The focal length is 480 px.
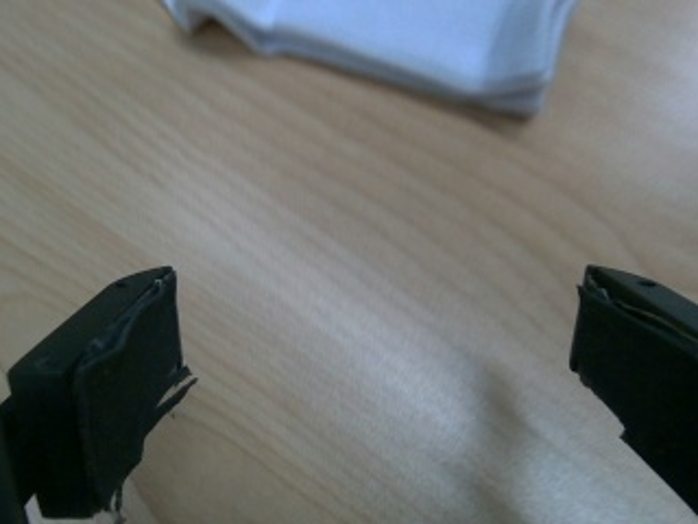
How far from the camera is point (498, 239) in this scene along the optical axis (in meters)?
0.147

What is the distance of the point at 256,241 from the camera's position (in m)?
0.146

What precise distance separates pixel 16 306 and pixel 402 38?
156 millimetres

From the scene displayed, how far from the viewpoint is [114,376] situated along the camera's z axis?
0.222 feet

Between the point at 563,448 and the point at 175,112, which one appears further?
the point at 175,112

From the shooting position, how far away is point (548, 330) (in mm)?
134

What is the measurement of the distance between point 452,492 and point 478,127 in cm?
11.7

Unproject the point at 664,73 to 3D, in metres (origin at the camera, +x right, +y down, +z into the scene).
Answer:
(0.119, -0.071, 0.181)

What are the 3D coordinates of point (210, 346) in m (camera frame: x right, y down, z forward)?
(-0.039, 0.023, 0.131)

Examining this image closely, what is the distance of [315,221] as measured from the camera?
0.490 ft

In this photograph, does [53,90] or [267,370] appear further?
[53,90]

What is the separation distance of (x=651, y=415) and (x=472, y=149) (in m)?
0.107

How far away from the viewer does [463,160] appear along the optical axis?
16.1 cm

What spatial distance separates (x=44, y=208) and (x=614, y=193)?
0.186 metres

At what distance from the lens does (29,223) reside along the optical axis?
0.148 metres

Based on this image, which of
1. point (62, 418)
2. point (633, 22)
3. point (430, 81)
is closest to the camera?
point (62, 418)

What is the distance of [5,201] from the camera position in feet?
0.499
